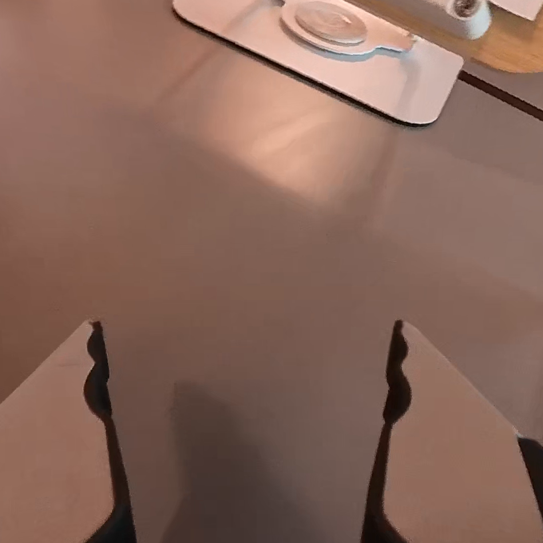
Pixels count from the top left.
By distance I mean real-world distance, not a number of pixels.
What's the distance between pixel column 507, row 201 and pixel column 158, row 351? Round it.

27cm

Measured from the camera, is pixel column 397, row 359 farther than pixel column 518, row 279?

no

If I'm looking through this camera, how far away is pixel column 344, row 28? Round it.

43cm

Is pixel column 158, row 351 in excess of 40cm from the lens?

no

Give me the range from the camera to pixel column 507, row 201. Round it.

34cm

